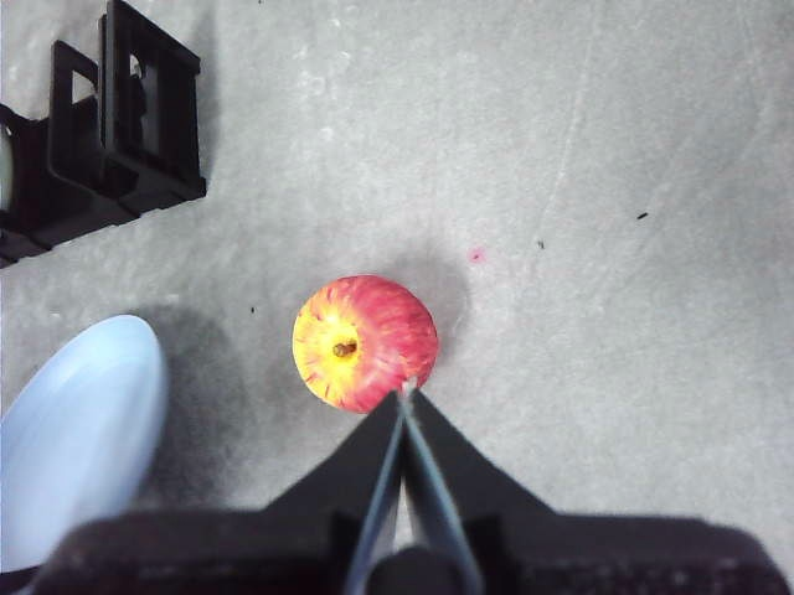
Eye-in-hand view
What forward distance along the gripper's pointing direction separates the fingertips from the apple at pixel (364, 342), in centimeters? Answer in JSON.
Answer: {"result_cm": 13.3}
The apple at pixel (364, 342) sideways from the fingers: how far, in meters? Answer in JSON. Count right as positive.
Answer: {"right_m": -0.021}
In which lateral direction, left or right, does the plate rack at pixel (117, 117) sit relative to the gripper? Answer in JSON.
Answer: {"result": "left"}
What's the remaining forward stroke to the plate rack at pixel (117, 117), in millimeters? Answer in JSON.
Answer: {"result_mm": 261}
